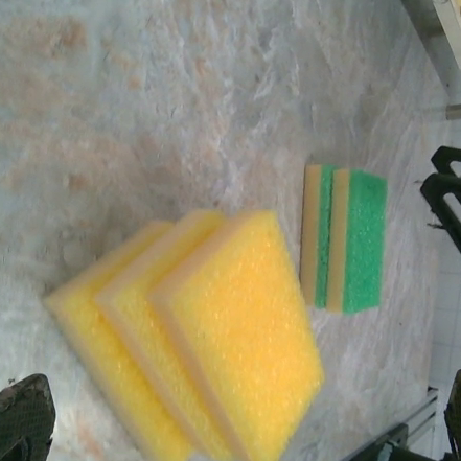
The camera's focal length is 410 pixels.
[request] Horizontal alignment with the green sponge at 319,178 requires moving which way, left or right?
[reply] right
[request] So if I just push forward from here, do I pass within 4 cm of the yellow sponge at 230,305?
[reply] yes
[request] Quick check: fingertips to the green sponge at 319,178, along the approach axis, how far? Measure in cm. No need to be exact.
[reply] 25
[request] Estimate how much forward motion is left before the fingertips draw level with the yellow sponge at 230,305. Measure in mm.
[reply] 70
